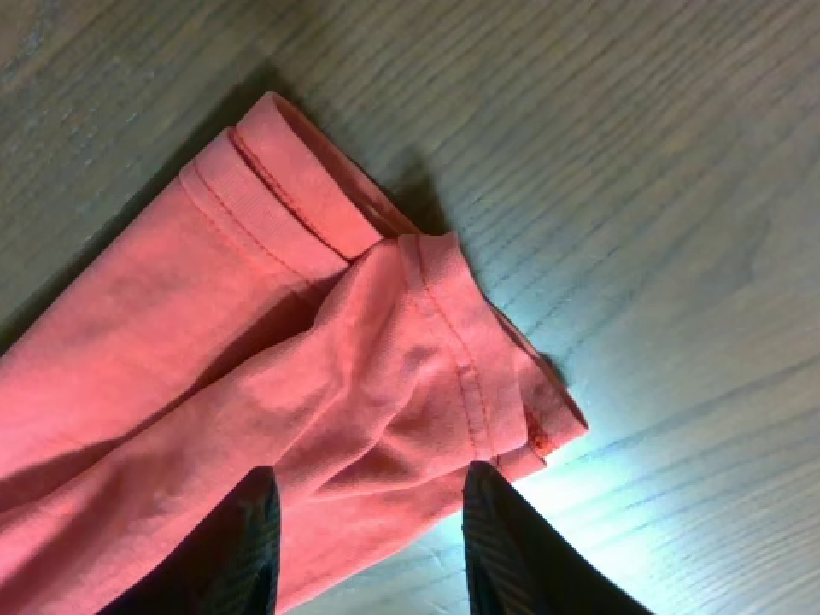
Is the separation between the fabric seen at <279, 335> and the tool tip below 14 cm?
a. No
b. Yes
b
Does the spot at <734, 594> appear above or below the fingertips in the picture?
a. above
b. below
b
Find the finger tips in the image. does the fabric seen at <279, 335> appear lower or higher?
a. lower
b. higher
b
